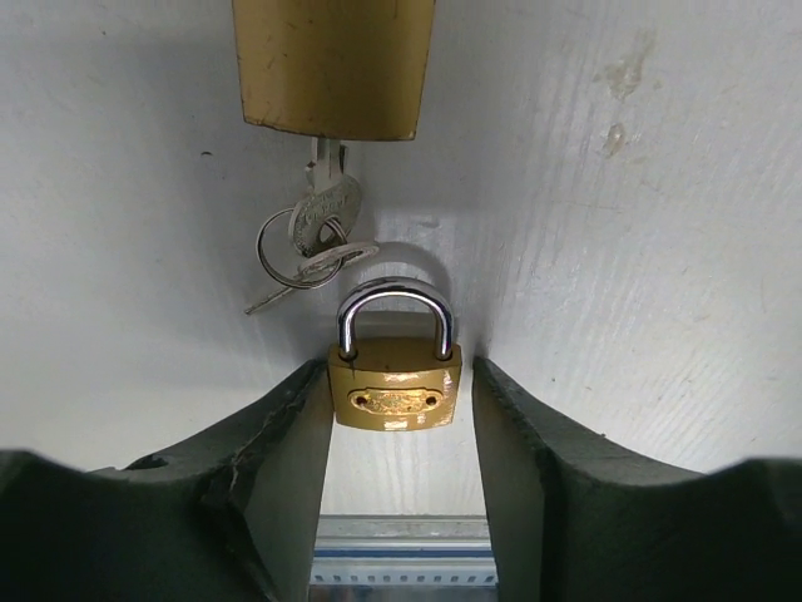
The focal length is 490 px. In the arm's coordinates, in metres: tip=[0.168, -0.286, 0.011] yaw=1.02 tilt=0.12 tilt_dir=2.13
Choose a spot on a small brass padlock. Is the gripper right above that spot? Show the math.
Small brass padlock: at (395, 399)
Spot straight below the gripper: (402, 365)
Error right in the picture ≈ -0.002 m
Error up in the picture ≈ 0.005 m (measured in the arm's xy plane; from this camera angle, the point appears below the landing spot)
Picture right, in the arm's axes = (cos(yaw), sin(yaw)) = (cos(1.02), sin(1.02)) = (0.523, 0.852)
Picture up, in the arm's axes = (-sin(yaw), cos(yaw)) = (-0.852, 0.523)
Move = error right × picture right + error up × picture up = -0.002 × (0.523, 0.852) + 0.005 × (-0.852, 0.523) = (-0.005, 0.001) m
Target = tip + move = (0.168, -0.286) + (-0.005, 0.001) = (0.163, -0.285) m
Distance to move = √((-0.005)² + 0.001²) = 0.005 m
Lined up (within 0.02 m)? 0.005 < 0.02, so yes
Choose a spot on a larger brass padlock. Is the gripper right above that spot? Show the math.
Larger brass padlock: at (331, 63)
Spot straight below the gripper: (402, 365)
Error right in the picture ≈ -0.010 m
Error up in the picture ≈ 0.091 m
Picture right, in the arm's axes = (cos(yaw), sin(yaw)) = (cos(1.02), sin(1.02)) = (0.523, 0.852)
Picture up, in the arm's axes = (-sin(yaw), cos(yaw)) = (-0.852, 0.523)
Move = error right × picture right + error up × picture up = -0.010 × (0.523, 0.852) + 0.091 × (-0.852, 0.523) = (-0.083, 0.039) m
Target = tip + move = (0.168, -0.286) + (-0.083, 0.039) = (0.085, -0.247) m
Distance to move = √((-0.083)² + 0.039²) = 0.092 m
Lined up (within 0.02 m)? 0.092 ≥ 0.02, so no
